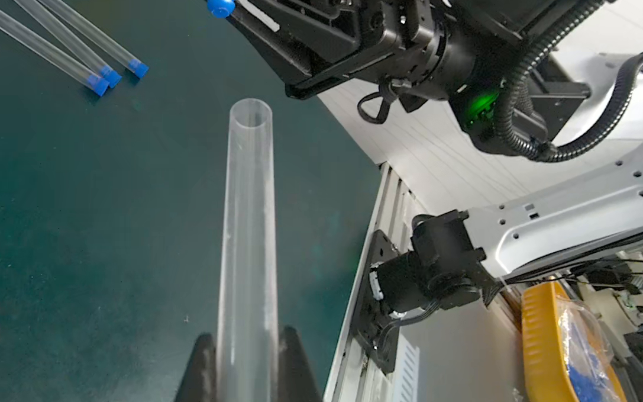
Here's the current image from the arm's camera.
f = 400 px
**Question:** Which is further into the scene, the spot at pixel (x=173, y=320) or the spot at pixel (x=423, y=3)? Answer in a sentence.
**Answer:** For the spot at pixel (x=173, y=320) versus the spot at pixel (x=423, y=3), the deeper object is the spot at pixel (x=173, y=320).

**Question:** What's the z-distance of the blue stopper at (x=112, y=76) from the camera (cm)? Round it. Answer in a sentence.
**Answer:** Along the camera's viewing axis, the blue stopper at (x=112, y=76) is 37 centimetres out.

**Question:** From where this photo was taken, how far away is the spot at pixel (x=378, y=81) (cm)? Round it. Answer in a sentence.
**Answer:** The scene depth at the spot at pixel (x=378, y=81) is 26 centimetres.

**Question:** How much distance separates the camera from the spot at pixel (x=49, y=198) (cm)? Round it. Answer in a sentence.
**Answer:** The distance between the lens and the spot at pixel (x=49, y=198) is 29 centimetres.

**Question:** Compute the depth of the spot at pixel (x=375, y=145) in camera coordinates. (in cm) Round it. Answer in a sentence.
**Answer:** The camera sees the spot at pixel (x=375, y=145) at a depth of 83 centimetres.

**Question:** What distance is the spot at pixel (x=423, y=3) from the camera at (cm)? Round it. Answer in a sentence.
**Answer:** The distance from the camera to the spot at pixel (x=423, y=3) is 21 centimetres.

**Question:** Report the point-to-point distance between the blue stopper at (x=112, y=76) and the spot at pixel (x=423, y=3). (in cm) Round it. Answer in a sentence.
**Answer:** The 3D distance between the blue stopper at (x=112, y=76) and the spot at pixel (x=423, y=3) comes to 31 centimetres.

